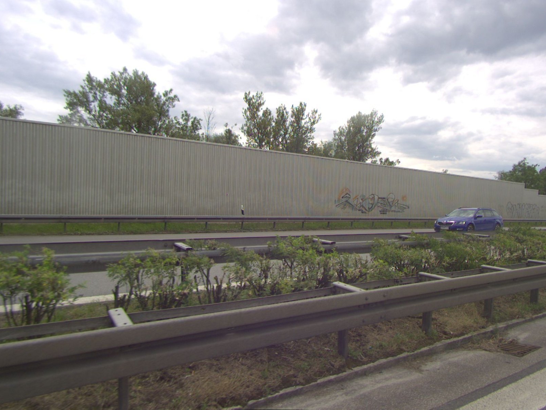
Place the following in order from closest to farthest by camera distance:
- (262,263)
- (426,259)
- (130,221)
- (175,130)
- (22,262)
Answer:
(22,262) → (262,263) → (426,259) → (130,221) → (175,130)

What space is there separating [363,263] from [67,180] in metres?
14.9

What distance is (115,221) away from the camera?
14558 millimetres

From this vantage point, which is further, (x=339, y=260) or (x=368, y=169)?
(x=368, y=169)

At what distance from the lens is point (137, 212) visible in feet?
53.9

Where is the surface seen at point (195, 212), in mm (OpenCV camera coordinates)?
(-4158, 390, 17970)

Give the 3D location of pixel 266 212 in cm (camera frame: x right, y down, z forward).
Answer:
(-38, 41, 2039)

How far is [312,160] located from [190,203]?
861 cm

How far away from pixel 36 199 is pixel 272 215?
35.7ft

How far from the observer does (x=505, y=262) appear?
501 cm

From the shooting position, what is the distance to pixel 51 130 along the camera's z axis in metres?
14.5

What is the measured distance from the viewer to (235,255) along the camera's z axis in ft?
11.8

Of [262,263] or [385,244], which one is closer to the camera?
[262,263]

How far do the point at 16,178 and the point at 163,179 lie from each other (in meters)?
5.96

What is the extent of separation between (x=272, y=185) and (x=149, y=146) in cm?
734

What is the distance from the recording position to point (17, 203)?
14011 mm

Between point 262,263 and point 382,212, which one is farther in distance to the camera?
point 382,212

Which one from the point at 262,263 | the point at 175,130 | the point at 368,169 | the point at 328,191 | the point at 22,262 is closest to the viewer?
the point at 22,262

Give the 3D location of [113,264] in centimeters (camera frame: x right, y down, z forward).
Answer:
(-144, 51, 302)

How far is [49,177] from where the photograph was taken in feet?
47.6

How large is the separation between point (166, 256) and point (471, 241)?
199 inches

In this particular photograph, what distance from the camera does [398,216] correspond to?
2426 centimetres

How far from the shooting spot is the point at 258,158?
19.9 m
